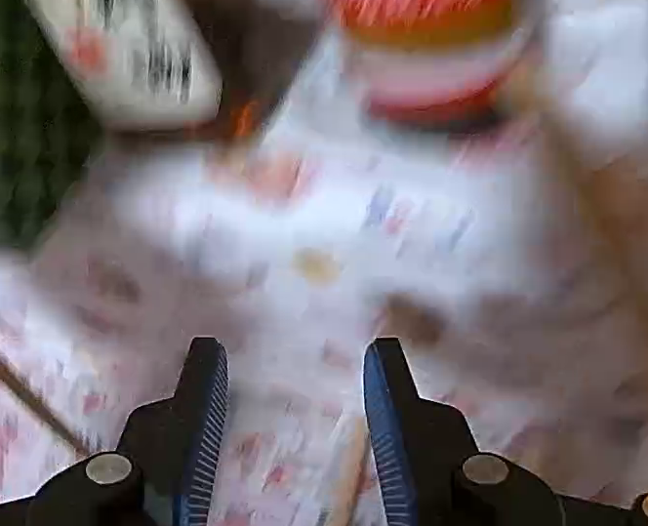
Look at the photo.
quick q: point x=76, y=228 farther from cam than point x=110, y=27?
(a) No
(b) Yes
b
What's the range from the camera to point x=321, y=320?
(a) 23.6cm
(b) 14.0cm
a
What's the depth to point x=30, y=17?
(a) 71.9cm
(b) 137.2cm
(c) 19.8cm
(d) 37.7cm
c
